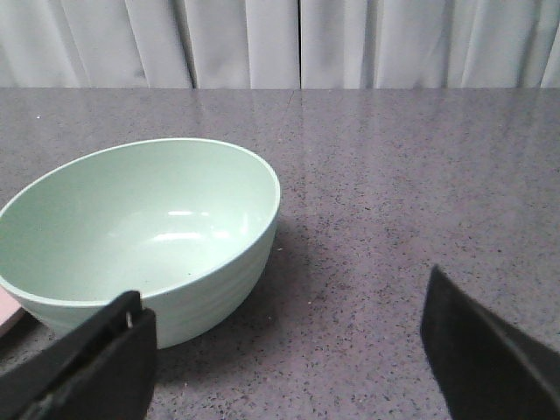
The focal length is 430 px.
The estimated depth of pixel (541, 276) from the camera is 36 centimetres.
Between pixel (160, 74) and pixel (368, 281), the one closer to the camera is pixel (368, 281).
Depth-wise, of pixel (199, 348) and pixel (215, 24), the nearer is pixel (199, 348).
